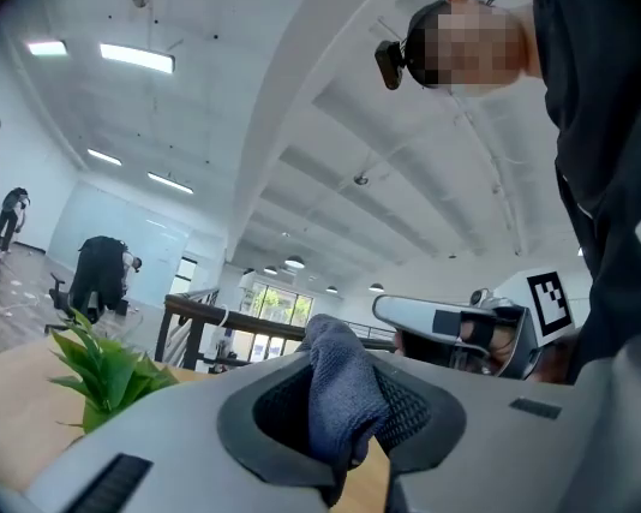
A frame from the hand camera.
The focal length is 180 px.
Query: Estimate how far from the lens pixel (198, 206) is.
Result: 441 centimeters.
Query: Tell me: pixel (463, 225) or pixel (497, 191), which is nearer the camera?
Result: Pixel (497, 191).
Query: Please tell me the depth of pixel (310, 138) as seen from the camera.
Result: 276 centimeters.
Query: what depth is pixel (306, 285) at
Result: 642 centimeters.
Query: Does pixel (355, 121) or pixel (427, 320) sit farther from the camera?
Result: Pixel (355, 121).
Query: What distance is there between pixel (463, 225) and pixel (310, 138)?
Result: 380 centimeters.
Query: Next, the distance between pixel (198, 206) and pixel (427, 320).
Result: 564 centimeters.
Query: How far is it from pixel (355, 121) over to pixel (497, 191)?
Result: 251 centimeters.
